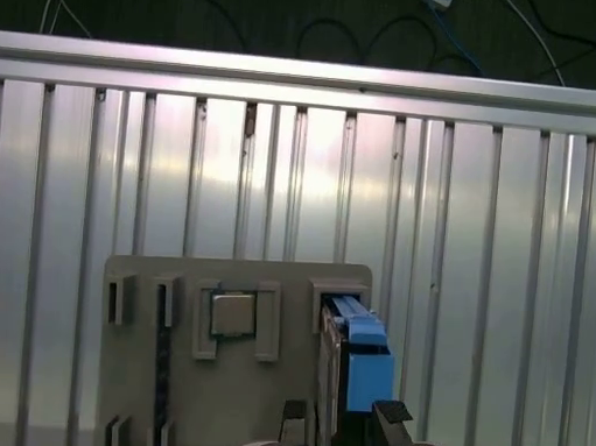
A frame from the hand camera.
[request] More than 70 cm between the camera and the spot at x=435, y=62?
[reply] yes
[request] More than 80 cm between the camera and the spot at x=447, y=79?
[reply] no
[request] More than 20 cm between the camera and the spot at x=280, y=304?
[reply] yes
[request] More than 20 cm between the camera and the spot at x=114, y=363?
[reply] yes
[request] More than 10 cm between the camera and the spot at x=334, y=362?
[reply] yes
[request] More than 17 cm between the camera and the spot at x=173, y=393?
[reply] yes
